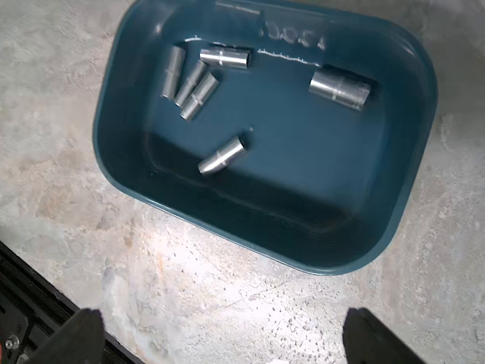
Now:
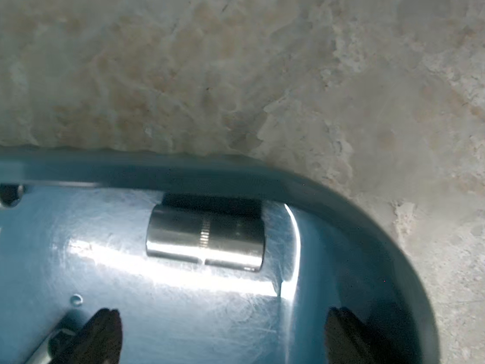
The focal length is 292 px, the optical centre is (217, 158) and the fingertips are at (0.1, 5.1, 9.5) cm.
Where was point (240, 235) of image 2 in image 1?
[358, 87]
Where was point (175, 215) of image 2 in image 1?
[328, 71]
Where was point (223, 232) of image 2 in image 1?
[349, 83]
